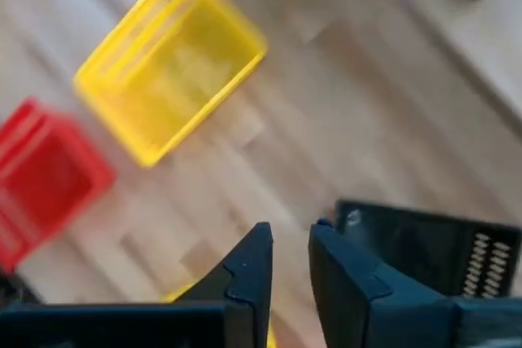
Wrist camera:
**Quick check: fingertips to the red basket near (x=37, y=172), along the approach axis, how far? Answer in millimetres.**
The red basket near (x=37, y=172): 264 mm.

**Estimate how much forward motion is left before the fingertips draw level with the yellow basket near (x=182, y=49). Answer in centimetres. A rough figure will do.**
It's 27 cm.

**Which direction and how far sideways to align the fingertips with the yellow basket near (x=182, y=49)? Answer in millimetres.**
From here, 93 mm left.

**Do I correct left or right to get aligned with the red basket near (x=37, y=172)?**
It's left for the red basket near (x=37, y=172).

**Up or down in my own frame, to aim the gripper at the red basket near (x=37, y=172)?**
It's down in the gripper's frame.

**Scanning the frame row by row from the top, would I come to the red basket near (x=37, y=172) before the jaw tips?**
Yes.

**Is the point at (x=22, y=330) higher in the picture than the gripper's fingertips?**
No.

